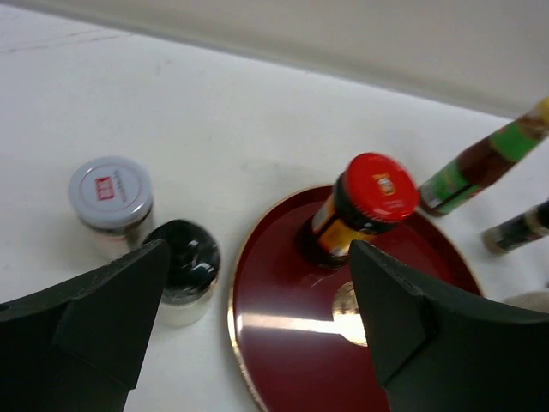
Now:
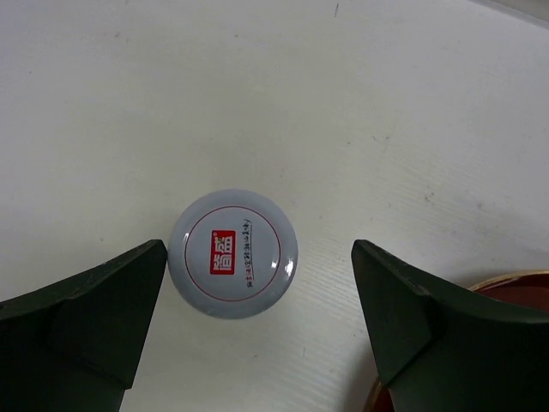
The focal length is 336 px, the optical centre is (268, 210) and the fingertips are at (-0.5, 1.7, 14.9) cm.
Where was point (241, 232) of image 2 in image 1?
[113, 176]
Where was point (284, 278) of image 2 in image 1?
[144, 197]
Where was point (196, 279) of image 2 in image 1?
[89, 204]
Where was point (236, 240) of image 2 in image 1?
[111, 181]
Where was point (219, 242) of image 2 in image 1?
[100, 184]
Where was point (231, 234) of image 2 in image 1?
[107, 179]
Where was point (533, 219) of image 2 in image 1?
[309, 166]
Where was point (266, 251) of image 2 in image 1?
[131, 184]
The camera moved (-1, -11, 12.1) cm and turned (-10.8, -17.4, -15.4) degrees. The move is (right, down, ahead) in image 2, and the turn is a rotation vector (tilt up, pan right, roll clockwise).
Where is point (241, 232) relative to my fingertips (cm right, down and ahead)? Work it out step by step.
In image 1: (113, 176)
Lens distortion: small
With the camera's turn undone = (113, 176) rotated by (10.8, 17.4, 15.4) degrees = (241, 90)
Shift in y = 90 - 232 = -142 px
Pixels from centre = 90 - 210 = -120 px
Depth = (focal length · move down - pixels from centre · move ahead) / shift = (336 · (-11) - (-120) · 12.1) / (-142) = (-3696 - (-1452)) / (-142) = -2244 / (-142) = 15.8 cm
Right of the camera = (x - centre x) · depth / focal length = (241 - 268) · 15.8 / 336 = -1.3 cm
Down from the camera = (y - centre y) · depth / focal length = (232 - 210) · 15.8 / 336 = 1.0 cm
Offset = (right, down, depth) - fingertips = (-1.3, 1.0, 15.8) - (-0.5, 1.7, 14.9) = (-0.8, -0.7, 0.9) cm
Between the fingers? maybe
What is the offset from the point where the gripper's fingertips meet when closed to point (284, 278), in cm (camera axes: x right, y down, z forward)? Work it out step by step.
In image 1: (144, 197)
Lens distortion: small
With the camera's turn undone = (144, 197) rotated by (10.8, 17.4, 15.4) degrees = (264, 117)
Shift in y = 117 - 278 = -161 px
Pixels from centre = 117 - 210 = -93 px
Depth = (focal length · move down - pixels from centre · move ahead) / shift = (336 · (-11) - (-93) · 12.1) / (-161) = (-3696 - (-1125.3)) / (-161) = -2570.7 / (-161) = 16.0 cm
Right of the camera = (x - centre x) · depth / focal length = (284 - 268) · 16.0 / 336 = 0.8 cm
Down from the camera = (y - centre y) · depth / focal length = (278 - 210) · 16.0 / 336 = 3.2 cm
Offset = (right, down, depth) - fingertips = (0.8, 3.2, 16.0) - (-0.5, 1.7, 14.9) = (1.3, 1.5, 1.1) cm
Between the fingers? no
